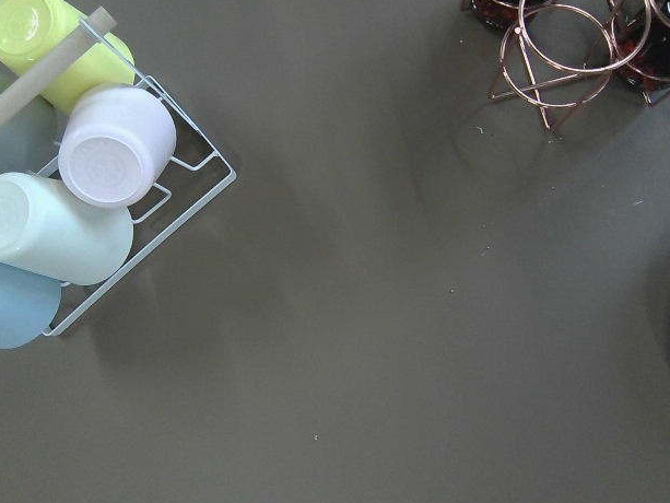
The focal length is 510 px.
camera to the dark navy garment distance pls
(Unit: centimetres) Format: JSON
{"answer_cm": null}
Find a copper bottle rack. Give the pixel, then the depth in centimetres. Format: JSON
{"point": [575, 51], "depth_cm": 45.6}
